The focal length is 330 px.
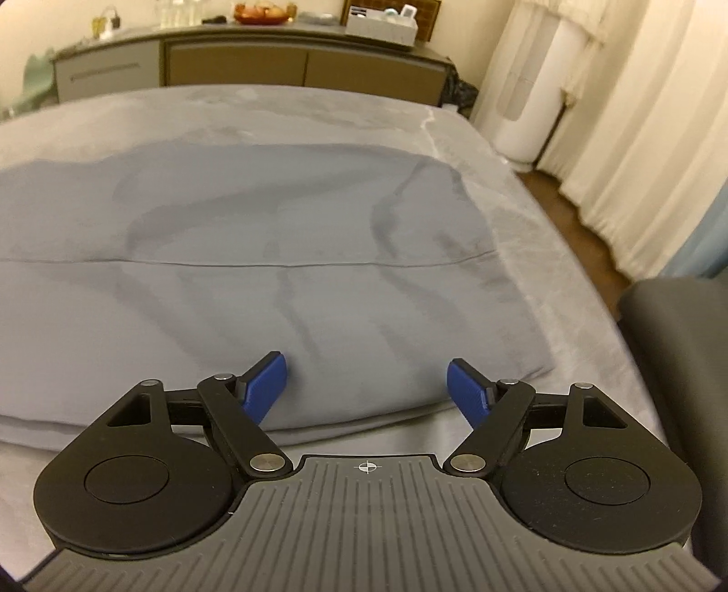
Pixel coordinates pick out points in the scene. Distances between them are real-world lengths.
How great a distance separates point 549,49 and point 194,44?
1.50 metres

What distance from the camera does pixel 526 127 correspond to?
138.6 centimetres

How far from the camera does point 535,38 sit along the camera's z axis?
1.08 m

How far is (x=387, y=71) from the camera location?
113.2 centimetres

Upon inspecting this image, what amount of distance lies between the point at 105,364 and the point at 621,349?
34.6cm

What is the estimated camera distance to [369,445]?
144 millimetres

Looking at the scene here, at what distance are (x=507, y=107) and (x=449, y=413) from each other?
1670mm

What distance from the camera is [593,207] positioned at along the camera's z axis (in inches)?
54.04

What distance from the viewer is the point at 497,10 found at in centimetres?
118.1

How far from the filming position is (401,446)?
14.6cm

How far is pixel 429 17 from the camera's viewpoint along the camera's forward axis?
1214mm

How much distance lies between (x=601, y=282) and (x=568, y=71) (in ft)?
3.10

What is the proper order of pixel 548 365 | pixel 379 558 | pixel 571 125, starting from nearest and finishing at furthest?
pixel 379 558 < pixel 548 365 < pixel 571 125

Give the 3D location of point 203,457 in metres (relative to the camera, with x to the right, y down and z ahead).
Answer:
(-0.032, 0.033, 0.055)

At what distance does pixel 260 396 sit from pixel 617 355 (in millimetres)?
255

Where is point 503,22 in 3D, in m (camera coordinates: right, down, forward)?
(0.689, -1.345, 1.229)

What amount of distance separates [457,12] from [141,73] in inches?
57.91

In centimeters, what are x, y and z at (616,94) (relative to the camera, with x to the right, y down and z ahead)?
(109.2, -85.0, 100.7)

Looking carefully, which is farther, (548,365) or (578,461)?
(548,365)

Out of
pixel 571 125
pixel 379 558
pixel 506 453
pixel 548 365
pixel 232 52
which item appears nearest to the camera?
pixel 379 558

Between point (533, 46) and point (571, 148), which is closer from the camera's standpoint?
point (533, 46)

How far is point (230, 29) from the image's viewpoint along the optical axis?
993 millimetres

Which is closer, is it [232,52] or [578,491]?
[578,491]
